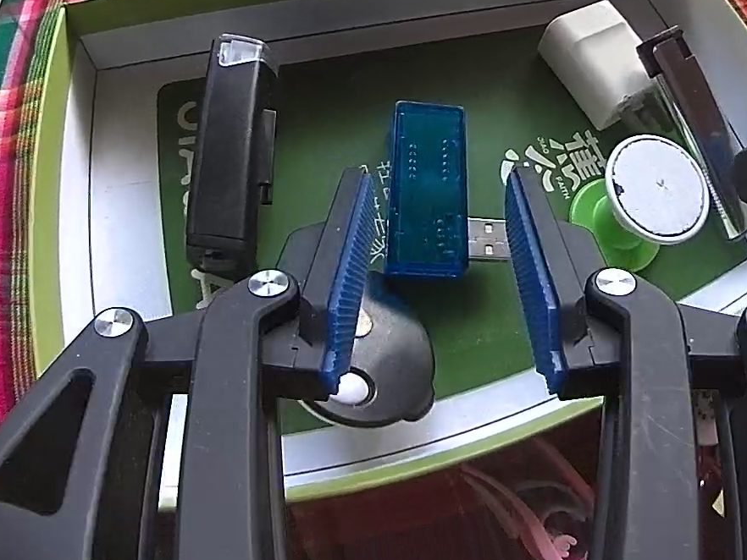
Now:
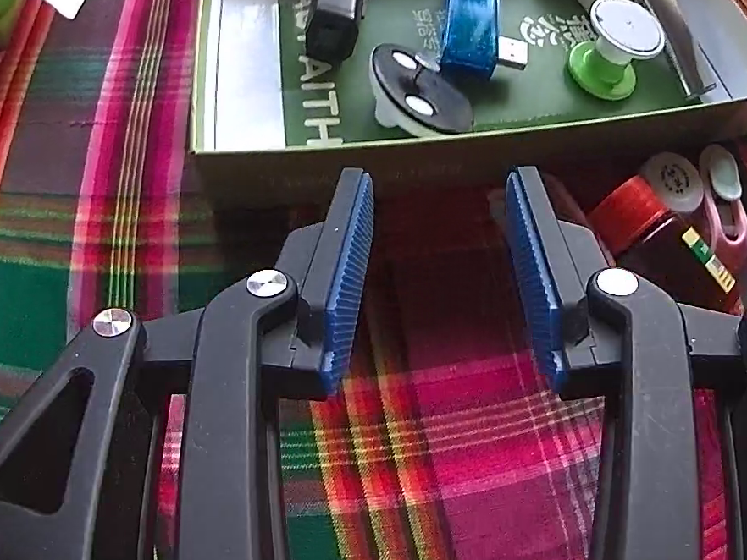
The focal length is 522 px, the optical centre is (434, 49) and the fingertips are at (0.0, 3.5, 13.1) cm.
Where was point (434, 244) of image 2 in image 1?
[394, 526]
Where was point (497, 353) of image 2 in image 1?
out of view
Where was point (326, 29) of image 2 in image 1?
[211, 258]
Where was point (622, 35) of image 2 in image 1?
[651, 211]
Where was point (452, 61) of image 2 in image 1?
[401, 272]
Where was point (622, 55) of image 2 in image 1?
[651, 241]
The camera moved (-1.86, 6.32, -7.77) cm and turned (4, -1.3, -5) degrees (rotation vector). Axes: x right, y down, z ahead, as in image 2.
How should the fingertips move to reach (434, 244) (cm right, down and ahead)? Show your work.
Same point in image 1: (394, 526)
Lens distortion: too large to triangulate
Estimated depth ≈ 16.3 cm
Right of the camera ≈ 0.0 cm
Down from the camera ≈ 6.4 cm
From the fingertips = (right, down, depth) - fingertips = (0.0, 6.4, 16.3) - (0.0, 3.5, 13.1) = (0.0, 2.9, 3.2) cm
Between the fingers? no
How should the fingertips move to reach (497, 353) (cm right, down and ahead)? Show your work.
Same point in image 1: out of view, so can't triangulate
Estimated depth ≈ 14.1 cm
Right of the camera ≈ 1.9 cm
Down from the camera ≈ 9.4 cm
From the fingertips = (right, down, depth) - fingertips = (1.9, 9.4, 14.1) - (0.0, 3.5, 13.1) = (1.9, 5.9, 1.0) cm
Between the fingers? no
